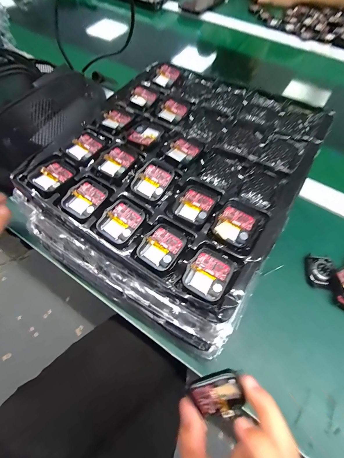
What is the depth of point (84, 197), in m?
0.239
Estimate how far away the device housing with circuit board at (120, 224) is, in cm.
23.2
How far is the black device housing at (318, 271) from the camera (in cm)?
30.5
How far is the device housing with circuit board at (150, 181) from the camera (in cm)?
24.8
